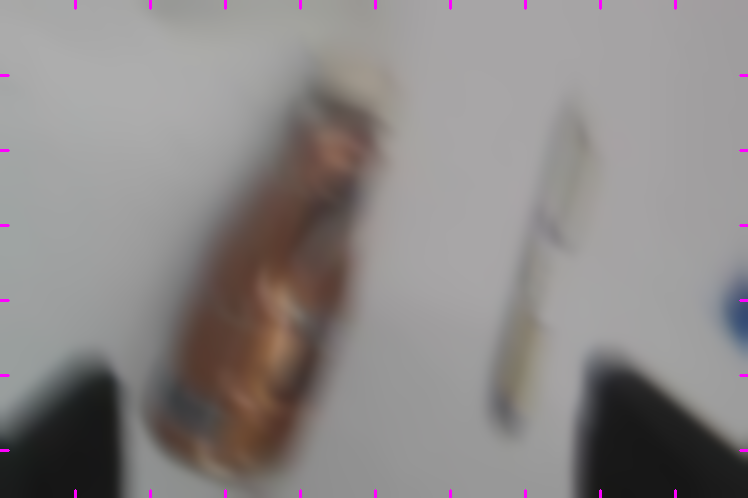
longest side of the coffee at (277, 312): 0.16 m
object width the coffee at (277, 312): 0.05 m
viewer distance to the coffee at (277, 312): 0.33 m
